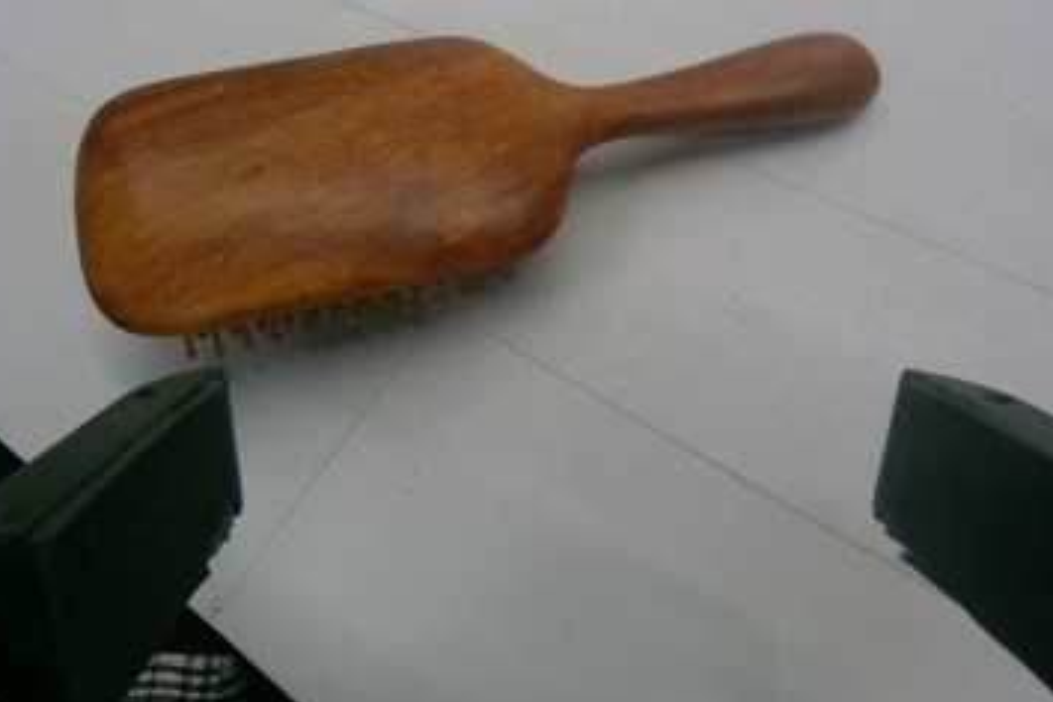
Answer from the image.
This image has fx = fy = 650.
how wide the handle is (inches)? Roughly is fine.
1
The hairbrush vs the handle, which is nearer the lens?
hairbrush
